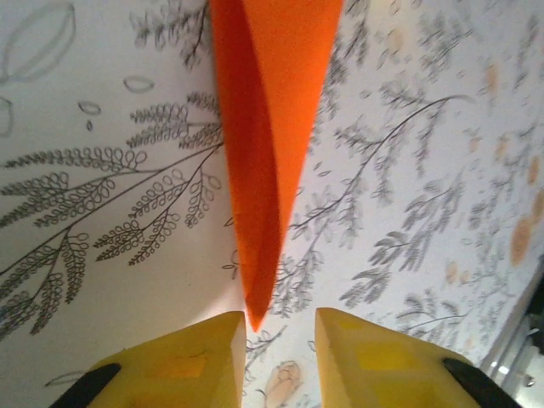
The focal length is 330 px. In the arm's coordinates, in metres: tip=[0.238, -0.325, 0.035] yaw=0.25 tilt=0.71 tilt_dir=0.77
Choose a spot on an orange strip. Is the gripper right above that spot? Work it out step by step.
Orange strip: at (273, 44)
Going straight down, the gripper lands at: (246, 303)
Gap right in the picture ≈ 0.009 m
Gap up in the picture ≈ 0.082 m
Picture right, in the arm's axes = (cos(yaw), sin(yaw)) = (cos(0.25), sin(0.25)) = (0.969, 0.247)
Picture up, in the arm's axes = (-sin(yaw), cos(yaw)) = (-0.247, 0.969)
Move = gap right × picture right + gap up × picture up = 0.009 × (0.969, 0.247) + 0.082 × (-0.247, 0.969) = (-0.012, 0.082) m
Goal = tip + move = (0.238, -0.325) + (-0.012, 0.082) = (0.226, -0.243) m
Distance to move = √((-0.012)² + 0.082²) = 0.083 m
Lined up (within 0.02 m)? 0.083 ≥ 0.02, so no
